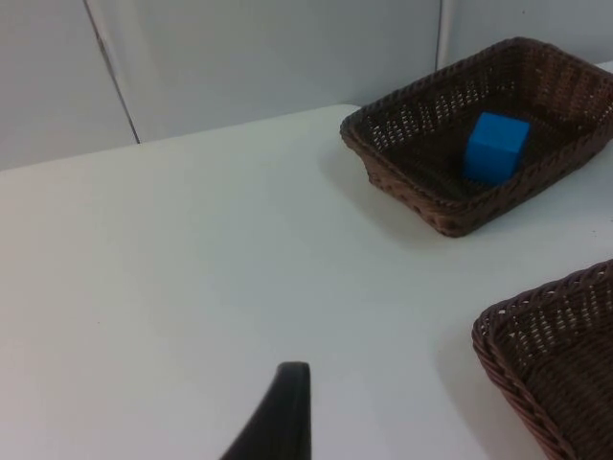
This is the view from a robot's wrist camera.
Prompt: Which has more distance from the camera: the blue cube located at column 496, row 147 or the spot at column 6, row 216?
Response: spot at column 6, row 216

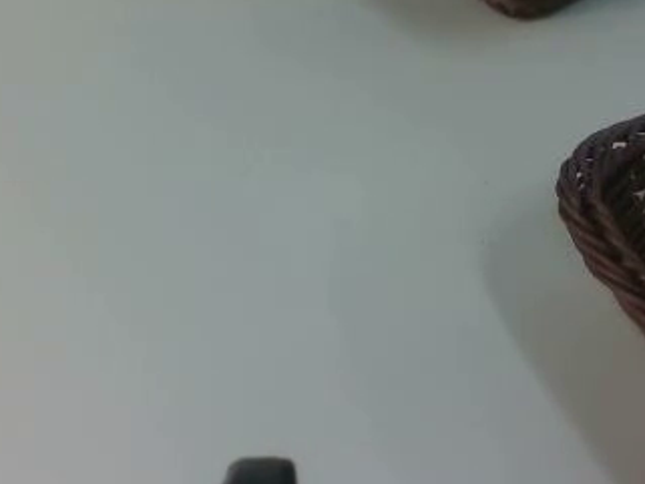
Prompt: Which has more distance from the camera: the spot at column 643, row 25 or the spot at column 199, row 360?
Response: spot at column 643, row 25

